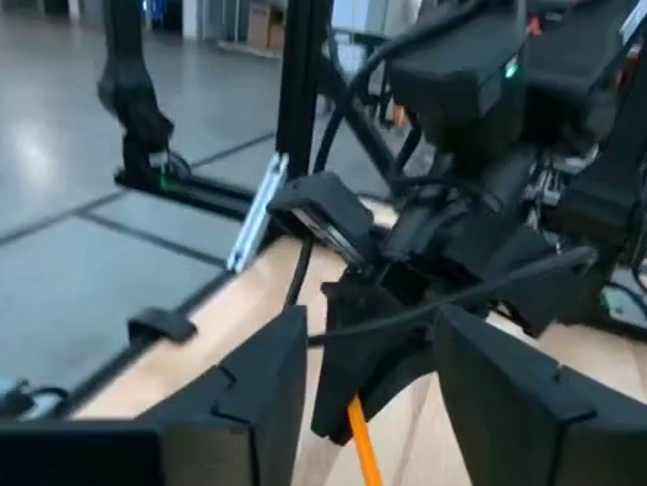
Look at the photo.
- Along the viewing direction, how far away is the point at (x=393, y=300) in inches? Roughly is fine.
- around 9 inches
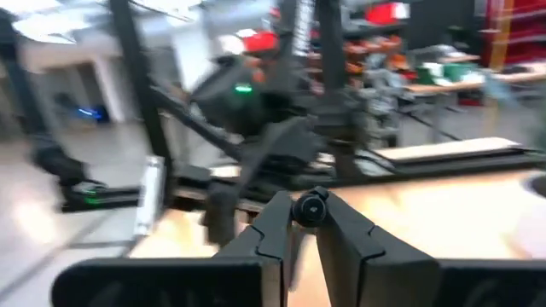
- Along the viewing direction, how far away is the point at (x=229, y=128) in inches? Roughly is fine.
- around 12 inches
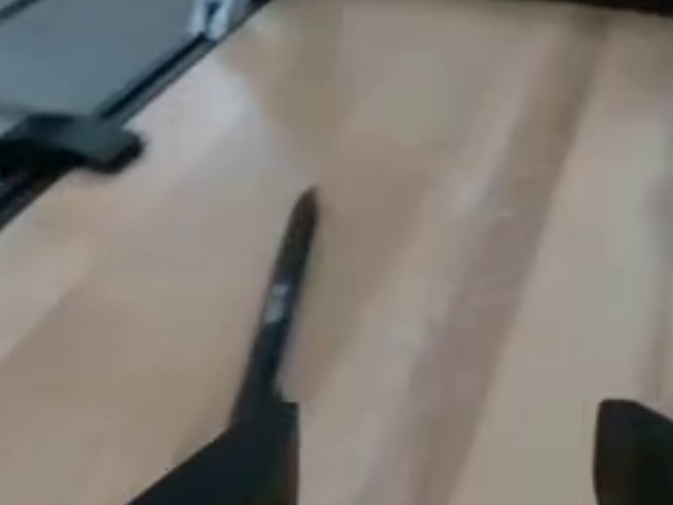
- Along the viewing direction, how far away is the point at (x=186, y=472) in inches? Roughly is fine.
- around 3 inches
